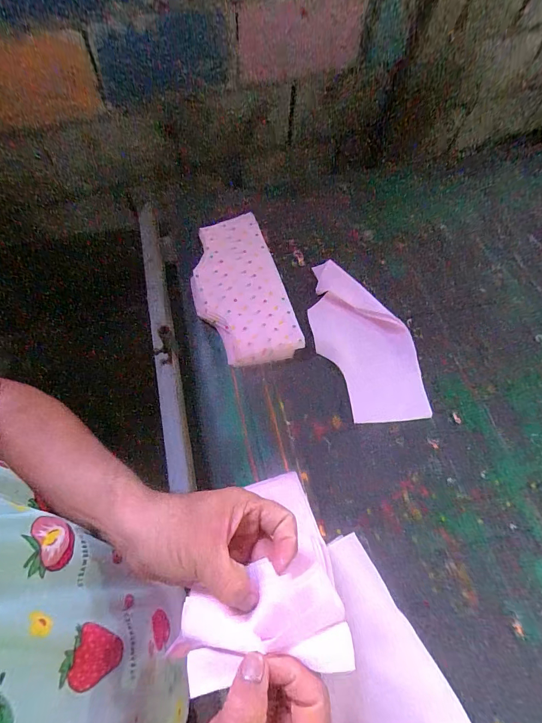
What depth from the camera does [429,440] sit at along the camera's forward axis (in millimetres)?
532

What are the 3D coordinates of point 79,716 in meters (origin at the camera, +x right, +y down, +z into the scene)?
(-0.129, 0.239, 0.217)

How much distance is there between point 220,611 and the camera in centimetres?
24.2

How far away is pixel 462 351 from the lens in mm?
614

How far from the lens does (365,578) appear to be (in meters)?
0.438

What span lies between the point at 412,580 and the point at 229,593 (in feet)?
1.056

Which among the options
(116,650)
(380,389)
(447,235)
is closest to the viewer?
(116,650)

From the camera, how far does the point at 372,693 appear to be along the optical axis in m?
0.386

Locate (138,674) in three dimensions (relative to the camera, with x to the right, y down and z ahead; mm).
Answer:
(-107, 251, 262)

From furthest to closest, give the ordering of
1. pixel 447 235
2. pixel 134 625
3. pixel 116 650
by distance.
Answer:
pixel 447 235 > pixel 134 625 > pixel 116 650

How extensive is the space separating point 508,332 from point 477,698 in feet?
1.710

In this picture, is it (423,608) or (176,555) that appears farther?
(423,608)

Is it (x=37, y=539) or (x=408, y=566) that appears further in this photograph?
(x=408, y=566)

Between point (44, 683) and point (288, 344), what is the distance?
459mm

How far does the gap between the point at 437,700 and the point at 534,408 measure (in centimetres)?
42.4

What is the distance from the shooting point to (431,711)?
1.251 ft

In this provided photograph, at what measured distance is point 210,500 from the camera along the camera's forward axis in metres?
0.277

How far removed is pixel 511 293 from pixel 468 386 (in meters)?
0.207

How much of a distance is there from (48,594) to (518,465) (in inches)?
23.45

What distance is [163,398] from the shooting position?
0.583 metres

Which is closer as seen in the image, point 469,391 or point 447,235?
point 469,391

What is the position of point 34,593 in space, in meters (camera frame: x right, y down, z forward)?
(-0.162, 0.159, 0.222)

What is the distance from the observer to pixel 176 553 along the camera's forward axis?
0.240 meters
